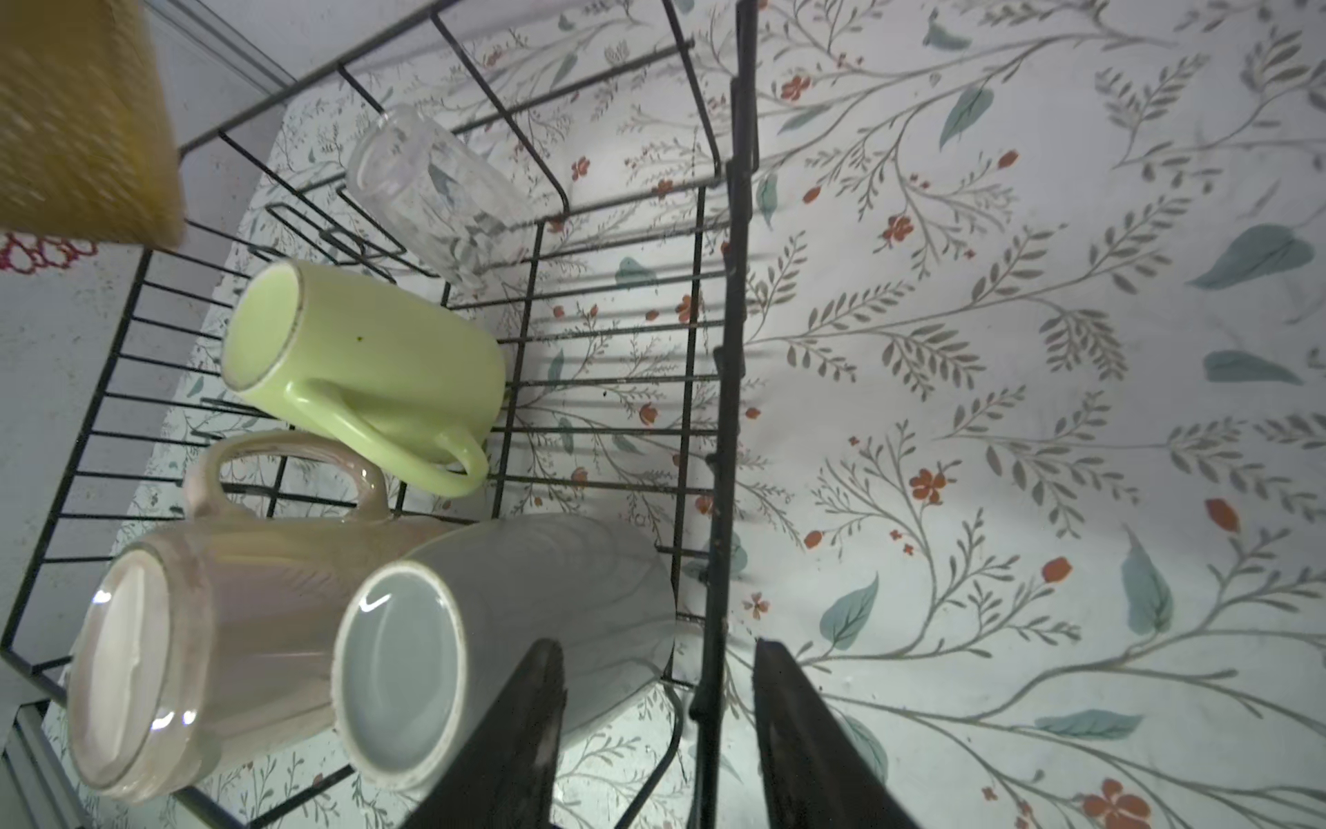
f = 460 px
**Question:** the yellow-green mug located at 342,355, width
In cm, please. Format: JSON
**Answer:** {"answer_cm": 7.4}

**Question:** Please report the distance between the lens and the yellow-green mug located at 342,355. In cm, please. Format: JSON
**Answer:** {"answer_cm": 19.4}

